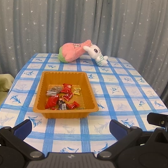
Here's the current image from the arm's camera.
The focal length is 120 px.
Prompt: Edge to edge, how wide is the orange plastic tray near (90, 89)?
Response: around 21.7 cm

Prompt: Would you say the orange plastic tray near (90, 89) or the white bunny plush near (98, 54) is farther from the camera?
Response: the white bunny plush

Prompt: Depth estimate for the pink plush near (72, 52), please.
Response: around 75.0 cm

